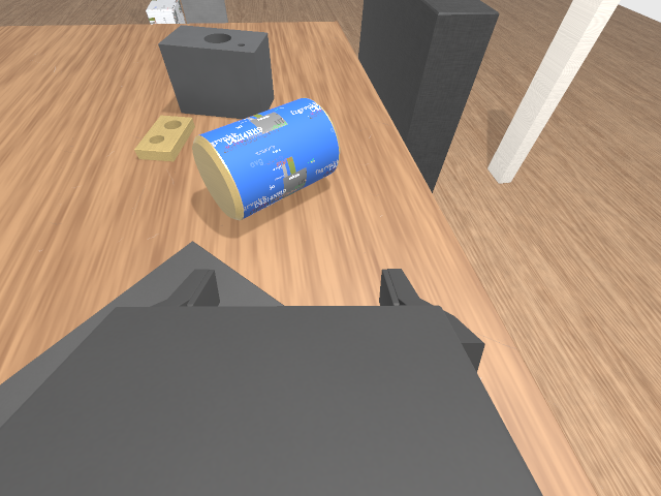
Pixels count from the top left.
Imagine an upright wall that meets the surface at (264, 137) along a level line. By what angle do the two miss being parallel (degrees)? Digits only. 63
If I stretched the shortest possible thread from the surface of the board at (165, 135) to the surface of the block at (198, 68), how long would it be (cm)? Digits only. 2.7
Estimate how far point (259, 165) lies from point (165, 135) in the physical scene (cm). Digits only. 16.9
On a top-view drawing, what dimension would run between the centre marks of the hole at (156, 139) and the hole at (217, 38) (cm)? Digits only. 11.5
